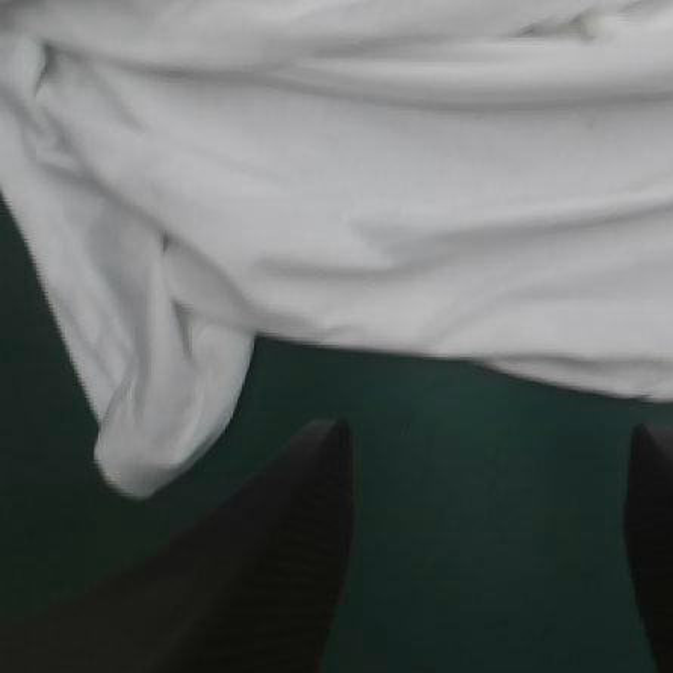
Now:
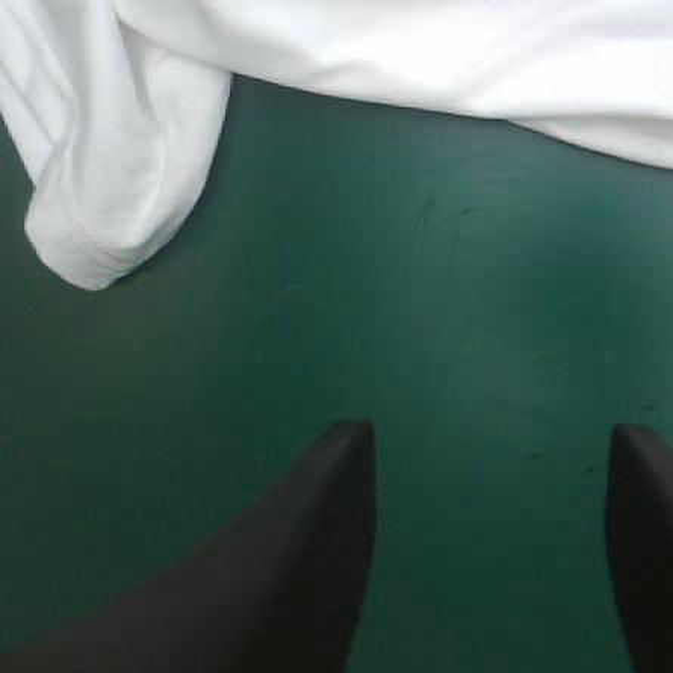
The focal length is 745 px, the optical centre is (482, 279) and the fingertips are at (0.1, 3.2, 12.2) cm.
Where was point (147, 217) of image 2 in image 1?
[189, 441]
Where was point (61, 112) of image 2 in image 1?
[122, 364]
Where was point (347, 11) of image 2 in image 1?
[343, 291]
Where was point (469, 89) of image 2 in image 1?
[434, 341]
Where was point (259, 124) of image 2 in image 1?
[274, 369]
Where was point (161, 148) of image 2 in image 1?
[200, 391]
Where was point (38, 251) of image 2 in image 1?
[103, 470]
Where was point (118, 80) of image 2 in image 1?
[171, 343]
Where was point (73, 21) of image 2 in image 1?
[140, 304]
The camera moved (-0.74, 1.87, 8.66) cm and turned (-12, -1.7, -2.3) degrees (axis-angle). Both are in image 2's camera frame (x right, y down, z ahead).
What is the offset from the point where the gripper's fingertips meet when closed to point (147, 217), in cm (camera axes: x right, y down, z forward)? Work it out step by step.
In image 1: (189, 441)
Lens distortion: small
Without the rotation = (189, 441) rotated by (12, 1.7, 2.3) degrees = (217, 271)
Parallax in x = 217 - 147 = 70 px
Pixels from centre = 217 - 482 = -265 px
Depth = (focal length * move right - pixels from centre * move ahead) / parallax = (745 * (-0.74) - (-265) * 8.66) / 70 = (-551.3 - (-2294.9)) / 70 = 1743.6 / 70 = 24.9 cm
Right of the camera = (x - centre x) * depth / focal length = (147 - 482) * 24.9 / 745 = -11.2 cm
Down from the camera = (y - centre y) * depth / focal length = (217 - 279) * 24.9 / 745 = -2.1 cm
From the fingertips = (right, down, depth) - fingertips = (-11.2, -2.1, 24.9) - (0.1, 3.2, 12.2) = (-11.3, -5.3, 12.7) cm
Between the fingers? no
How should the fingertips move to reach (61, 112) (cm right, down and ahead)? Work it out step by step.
In image 1: (122, 364)
Lens distortion: small
Without the rotation = (122, 364) rotated by (12, 1.7, 2.3) degrees = (149, 193)
Parallax in x = 149 - 61 = 88 px
Pixels from centre = 149 - 482 = -333 px
Depth = (focal length * move right - pixels from centre * move ahead) / parallax = (745 * (-0.74) - (-333) * 8.66) / 88 = (-551.3 - (-2883.78)) / 88 = 2332.48 / 88 = 26.5 cm
Right of the camera: about -14.8 cm
Down from the camera: about -5.9 cm
From the fingertips = (right, down, depth) - fingertips = (-14.8, -5.9, 26.5) - (0.1, 3.2, 12.2) = (-14.9, -9.1, 14.3) cm
Between the fingers? no
